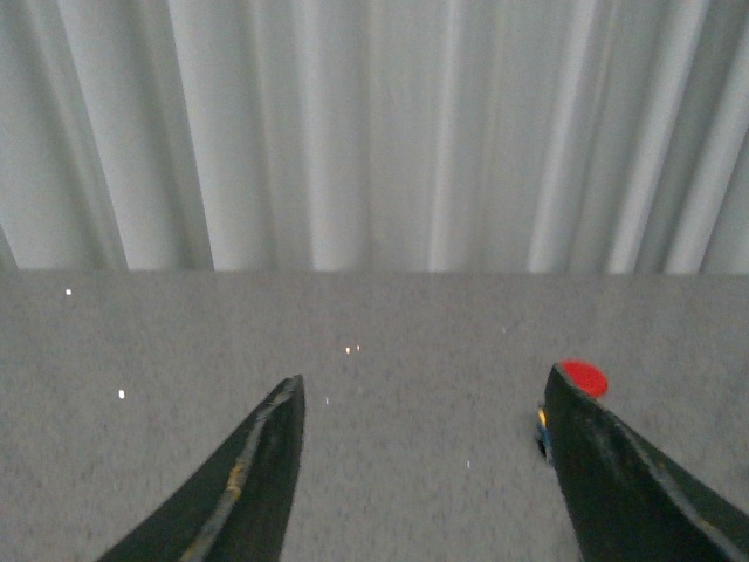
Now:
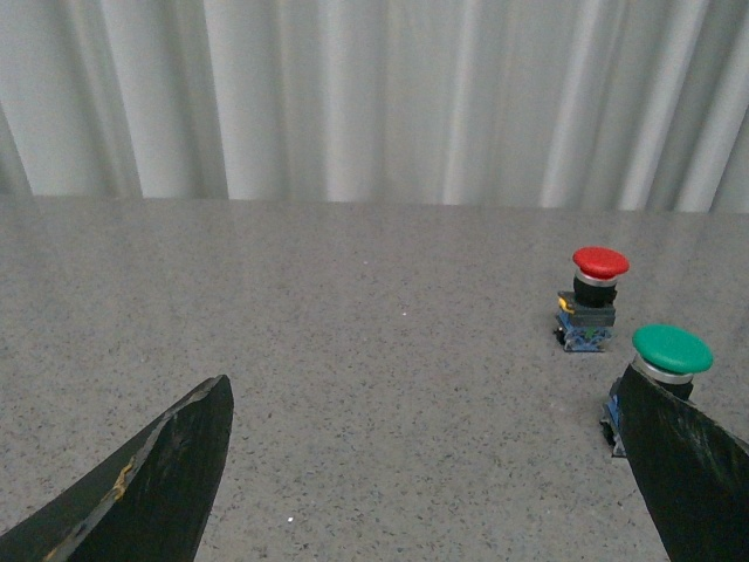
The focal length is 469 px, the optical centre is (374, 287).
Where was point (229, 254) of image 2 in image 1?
[211, 343]
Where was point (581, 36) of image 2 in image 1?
[561, 109]
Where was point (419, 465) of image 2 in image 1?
out of view
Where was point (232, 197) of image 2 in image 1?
[217, 268]
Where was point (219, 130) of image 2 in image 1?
[202, 203]
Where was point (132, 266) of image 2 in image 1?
[113, 361]
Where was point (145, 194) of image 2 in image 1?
[131, 267]
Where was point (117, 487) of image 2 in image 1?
on the gripper
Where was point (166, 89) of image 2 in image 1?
[149, 165]
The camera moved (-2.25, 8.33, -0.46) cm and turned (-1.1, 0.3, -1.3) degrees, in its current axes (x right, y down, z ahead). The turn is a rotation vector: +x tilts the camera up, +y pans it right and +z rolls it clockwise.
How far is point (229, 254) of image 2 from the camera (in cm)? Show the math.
Match in image 1: (211, 343)
Lens distortion: small
Without the rotation = (211, 343) rotated by (1.1, -0.3, 1.3) degrees = (207, 330)
Parallax in y = 330 - 254 = 76 px
Pixels from centre = 330 - 287 = 43 px
Depth = (focal length * move down - pixels from centre * move ahead) / parallax = (469 * 8.33 - 43 * (-0.46)) / 76 = (3906.77 - (-19.78)) / 76 = 3926.55 / 76 = 51.7 cm
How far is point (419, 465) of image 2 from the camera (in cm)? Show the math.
Match in image 1: out of view, so can't triangulate
Estimated depth: about 27.1 cm
